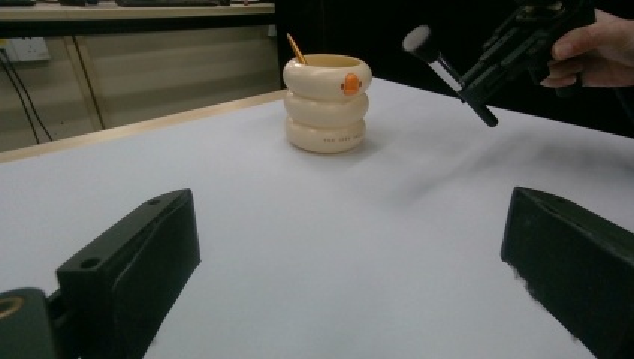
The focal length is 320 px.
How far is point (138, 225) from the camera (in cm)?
7.1
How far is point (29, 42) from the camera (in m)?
1.076
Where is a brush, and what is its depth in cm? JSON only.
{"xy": [440, 60], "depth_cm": 30.0}
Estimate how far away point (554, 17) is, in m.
0.299
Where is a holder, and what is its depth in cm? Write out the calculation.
Location: (326, 105)
Opposite edges: (284, 103), (368, 103)
Size in pixels = 368 - 284 = 84 px
Real size ~ 9.6 cm
Distance from the camera = focal length * real size / size in pixels = 320 * 9.6 / 84 = 36.6 cm
